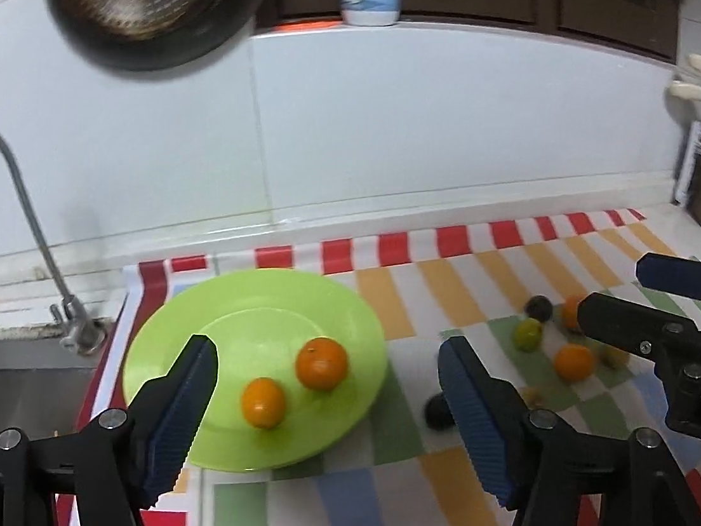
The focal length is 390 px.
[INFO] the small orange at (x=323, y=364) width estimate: 1.5in
